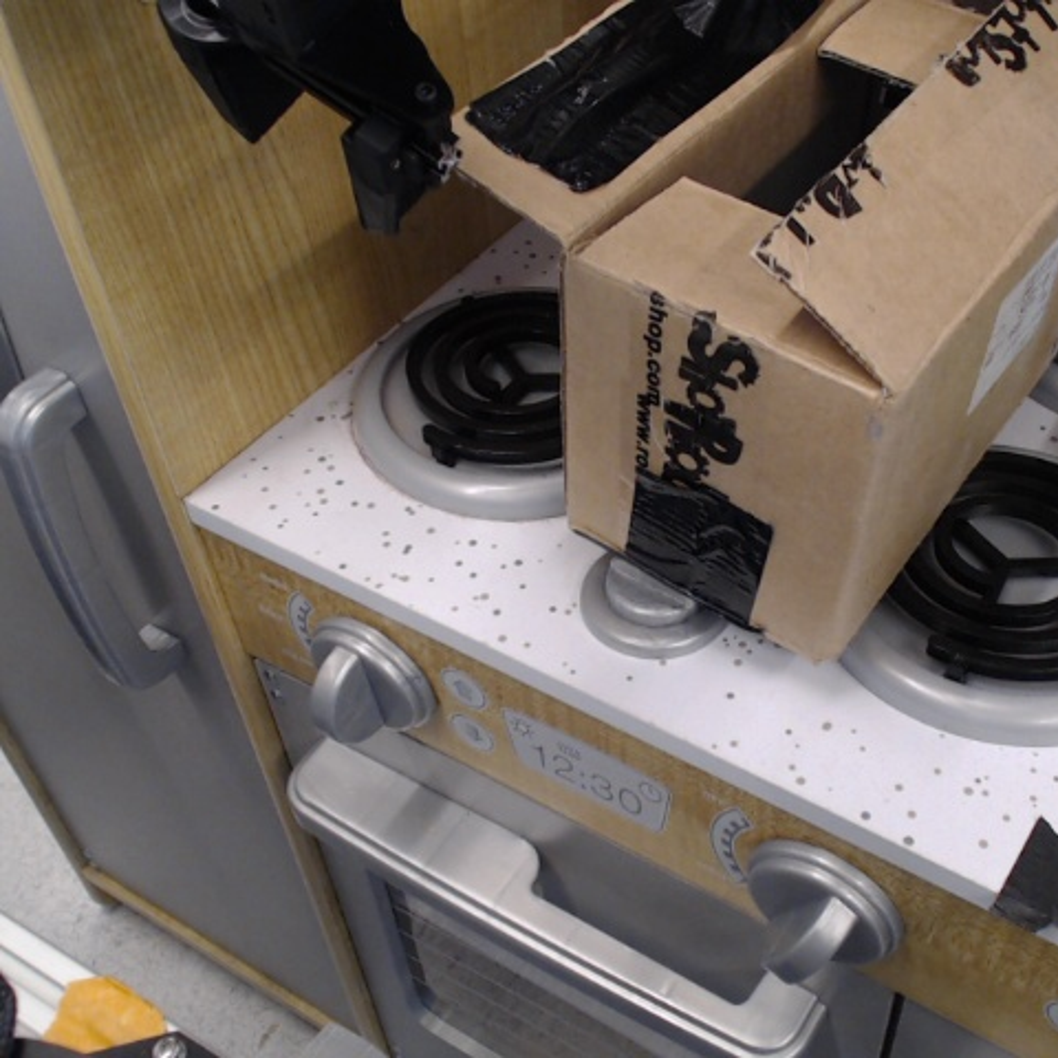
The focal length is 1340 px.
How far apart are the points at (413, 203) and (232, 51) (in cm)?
6.4
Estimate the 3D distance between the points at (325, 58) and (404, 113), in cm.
2.6
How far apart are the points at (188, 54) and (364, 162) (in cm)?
6.7
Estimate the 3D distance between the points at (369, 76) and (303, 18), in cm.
2.0
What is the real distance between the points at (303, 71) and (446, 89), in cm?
4.9
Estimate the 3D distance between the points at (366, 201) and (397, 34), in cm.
5.3
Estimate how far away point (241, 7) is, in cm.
34.1
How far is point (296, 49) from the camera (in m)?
0.341
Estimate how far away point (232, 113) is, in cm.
39.7
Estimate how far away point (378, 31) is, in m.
0.349
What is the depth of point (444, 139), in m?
0.358
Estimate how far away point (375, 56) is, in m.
0.346
